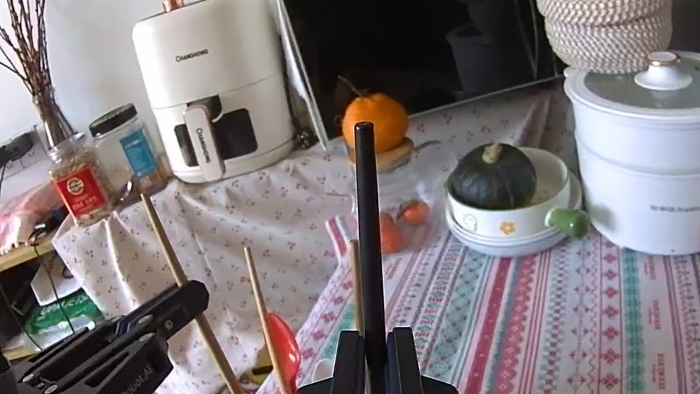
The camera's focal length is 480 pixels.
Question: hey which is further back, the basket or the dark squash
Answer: The dark squash

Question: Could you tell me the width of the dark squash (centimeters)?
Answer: Approx. 10.5 centimeters

